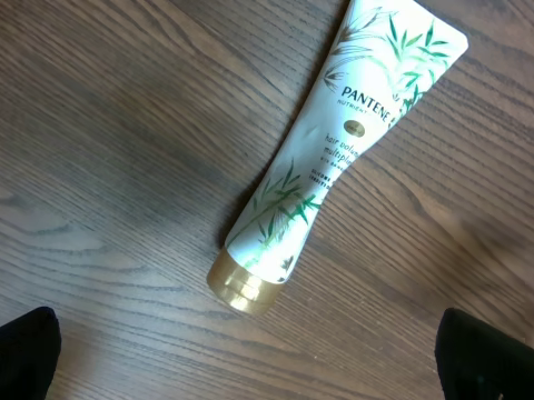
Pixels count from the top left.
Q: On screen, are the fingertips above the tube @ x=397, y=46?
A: No
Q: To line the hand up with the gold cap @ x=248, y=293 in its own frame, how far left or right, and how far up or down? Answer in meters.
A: Right 0.005 meters, then down 0.079 meters
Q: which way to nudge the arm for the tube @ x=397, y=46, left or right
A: Right
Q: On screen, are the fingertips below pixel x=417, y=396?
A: No
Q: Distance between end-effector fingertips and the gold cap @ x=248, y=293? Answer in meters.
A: 0.132 meters
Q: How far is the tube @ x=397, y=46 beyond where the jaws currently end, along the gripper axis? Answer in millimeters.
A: 151 millimeters
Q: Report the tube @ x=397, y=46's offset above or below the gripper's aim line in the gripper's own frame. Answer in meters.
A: Up 0.061 meters
